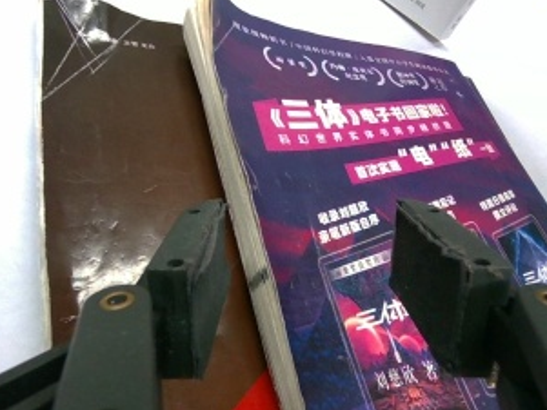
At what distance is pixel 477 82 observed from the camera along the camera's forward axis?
298 millimetres

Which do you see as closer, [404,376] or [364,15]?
[404,376]

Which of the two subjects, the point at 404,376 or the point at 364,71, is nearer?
the point at 404,376

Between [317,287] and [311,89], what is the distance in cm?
9.6

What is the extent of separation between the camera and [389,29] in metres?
0.288

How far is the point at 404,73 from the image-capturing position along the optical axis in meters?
0.224

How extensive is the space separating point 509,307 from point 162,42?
17.7 cm

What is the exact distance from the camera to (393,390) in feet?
0.399

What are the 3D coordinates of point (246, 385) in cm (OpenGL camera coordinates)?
(-0.8, -5.6, -12.3)

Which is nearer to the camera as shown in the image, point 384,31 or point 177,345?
point 177,345

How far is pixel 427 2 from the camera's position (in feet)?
0.953

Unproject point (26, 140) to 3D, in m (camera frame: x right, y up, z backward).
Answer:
(-0.088, 0.023, -0.141)

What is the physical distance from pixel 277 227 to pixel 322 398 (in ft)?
0.175

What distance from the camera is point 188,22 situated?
0.173 metres

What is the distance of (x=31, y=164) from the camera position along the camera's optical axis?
5.40 inches

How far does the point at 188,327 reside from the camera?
2.73 inches
